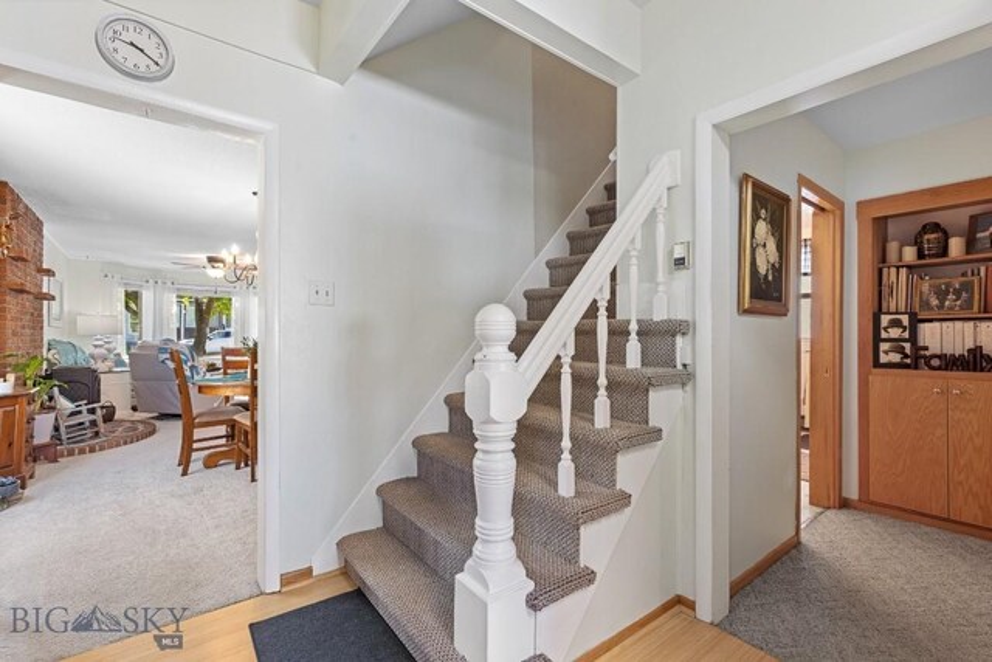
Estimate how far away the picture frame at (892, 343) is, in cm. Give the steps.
Edges: (895, 312), (895, 368)
Actual size ≈ 35.0 cm
Size in pixels = 368 - 312 = 56 px
Focal length ≈ 470 px
Depth = focal length * actual size / size in pixels = 470 * 35.0 / 56 = 293.8 cm
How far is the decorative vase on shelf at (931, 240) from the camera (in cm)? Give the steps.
Edges: (931, 221), (931, 259)
Actual size ≈ 22.8 cm
Size in pixels = 259 - 221 = 38 px
Depth = focal length * actual size / size in pixels = 470 * 22.8 / 38 = 282.0 cm
